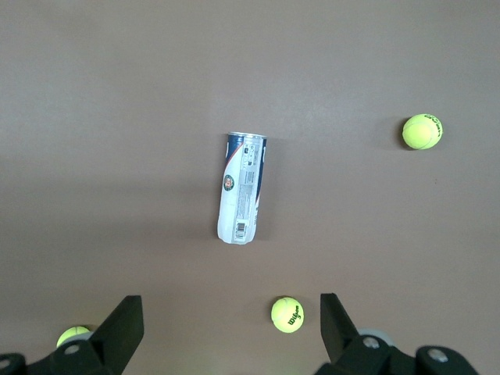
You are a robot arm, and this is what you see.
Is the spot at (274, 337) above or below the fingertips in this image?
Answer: below
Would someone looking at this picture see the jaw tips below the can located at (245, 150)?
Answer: yes
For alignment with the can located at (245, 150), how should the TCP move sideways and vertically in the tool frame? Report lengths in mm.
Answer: 4 millimetres right, 84 millimetres up
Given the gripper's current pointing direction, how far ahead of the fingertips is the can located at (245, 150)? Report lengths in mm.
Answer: 392 millimetres
